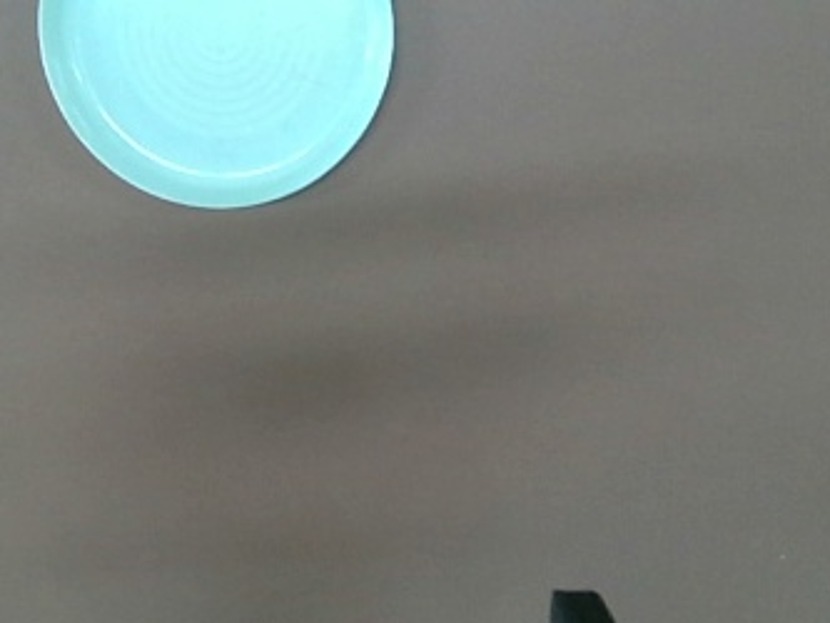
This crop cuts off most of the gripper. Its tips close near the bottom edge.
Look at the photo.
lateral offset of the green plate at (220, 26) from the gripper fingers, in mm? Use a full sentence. The left/right gap between the gripper fingers and the green plate at (220, 26) measures 46 mm left.
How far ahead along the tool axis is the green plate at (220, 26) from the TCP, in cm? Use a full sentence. Ignoring sideways offset, the green plate at (220, 26) is ahead of the fingertips along the tool axis by 35.9 cm.
